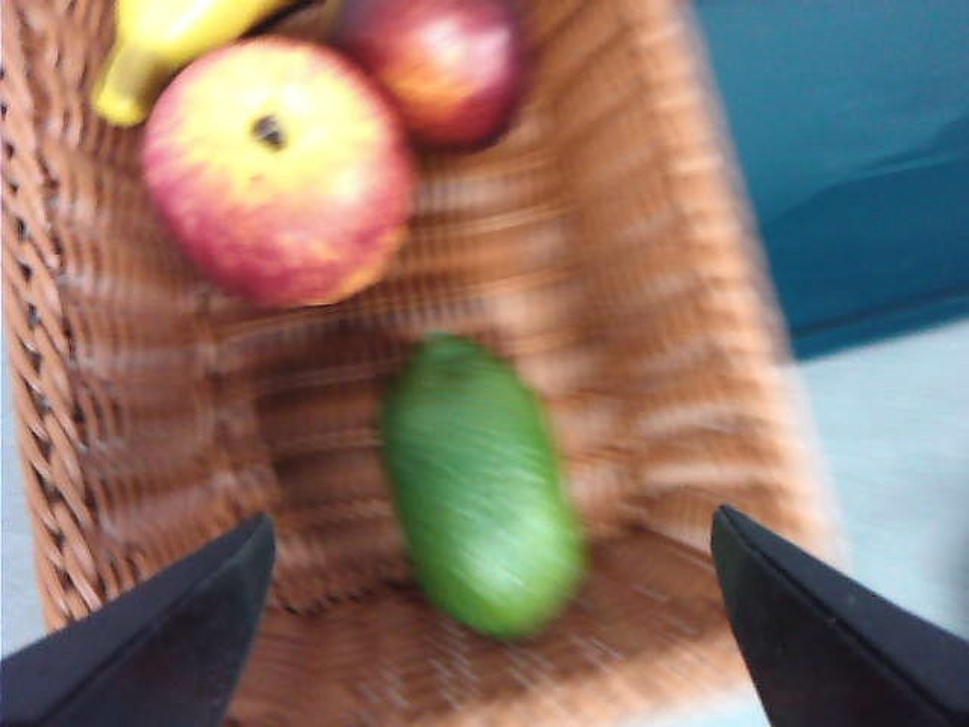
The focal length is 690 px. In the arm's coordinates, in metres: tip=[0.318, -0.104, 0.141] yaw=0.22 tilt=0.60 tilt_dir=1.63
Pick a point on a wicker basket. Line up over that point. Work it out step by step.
Wicker basket: pixel (638, 302)
Going straight down, the gripper lands at: (476, 528)
Offset right in the image ≈ 0.056 m
Offset up in the image ≈ 0.073 m
Image right, in the arm's axes = (cos(yaw), sin(yaw)) = (cos(0.22), sin(0.22)) = (0.976, 0.218)
Image up, in the arm's axes = (-sin(yaw), cos(yaw)) = (-0.218, 0.976)
Move = offset right · image right + offset up · image up = 0.056 · (0.976, 0.218) + 0.073 · (-0.218, 0.976) = (0.039, 0.083) m
Goal = tip + move = (0.318, -0.104) + (0.039, 0.083) = (0.357, -0.021) m
Distance to move = √(0.039² + 0.083²) = 0.092 m
Lined up before the move (within 0.02 m)? 0.092 ≥ 0.02, so no
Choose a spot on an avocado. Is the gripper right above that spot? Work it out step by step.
Avocado: pixel (480, 483)
Going straight down, the gripper lands at: (476, 528)
Offset right in the image ≈ 0.001 m
Offset up in the image ≈ 0.011 m
Image right, in the arm's axes = (cos(yaw), sin(yaw)) = (cos(0.22), sin(0.22)) = (0.976, 0.218)
Image up, in the arm's axes = (-sin(yaw), cos(yaw)) = (-0.218, 0.976)
Move = offset right · image right + offset up · image up = 0.001 · (0.976, 0.218) + 0.011 · (-0.218, 0.976) = (-0.001, 0.011) m
Goal = tip + move = (0.318, -0.104) + (-0.001, 0.011) = (0.317, -0.093) m
Distance to move = √((-0.001)² + 0.011²) = 0.011 m
Lined up (within 0.02 m)? 0.011 < 0.02, so yes
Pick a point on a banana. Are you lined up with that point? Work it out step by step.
Banana: pixel (158, 46)
Going straight down, the gripper lands at: (476, 528)
Offset right in the image ≈ -0.093 m
Offset up in the image ≈ 0.138 m
Image right, in the arm's axes = (cos(yaw), sin(yaw)) = (cos(0.22), sin(0.22)) = (0.976, 0.218)
Image up, in the arm's axes = (-sin(yaw), cos(yaw)) = (-0.218, 0.976)
Move = offset right · image right + offset up · image up = -0.093 · (0.976, 0.218) + 0.138 · (-0.218, 0.976) = (-0.121, 0.114) m
Goal = tip + move = (0.318, -0.104) + (-0.121, 0.114) = (0.197, 0.010) m
Distance to move = √((-0.121)² + 0.114²) = 0.166 m
Lined up (within 0.02 m)? 0.166 ≥ 0.02, so no
